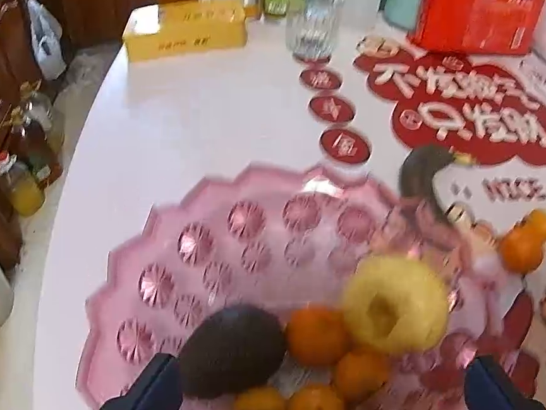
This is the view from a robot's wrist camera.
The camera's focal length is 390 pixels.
<question>If a laser pointer's dot moved from the dark avocado to the yellow pear on a screen displaying this picture, would it travel left or right?</question>
<answer>right</answer>
<question>Pushing the yellow pear rightward: does that bring it nearer the image centre?</question>
<answer>no</answer>
